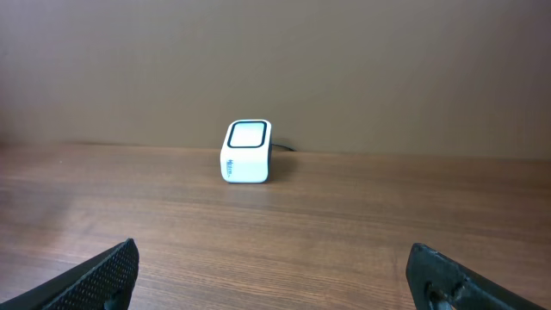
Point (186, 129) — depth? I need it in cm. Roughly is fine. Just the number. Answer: 70
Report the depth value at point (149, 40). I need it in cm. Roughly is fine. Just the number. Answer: 62
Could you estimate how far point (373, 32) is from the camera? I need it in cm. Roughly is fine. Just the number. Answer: 52
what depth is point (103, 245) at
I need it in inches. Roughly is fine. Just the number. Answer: 15
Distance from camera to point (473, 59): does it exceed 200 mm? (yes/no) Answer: yes
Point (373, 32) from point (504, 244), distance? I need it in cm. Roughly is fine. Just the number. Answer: 40
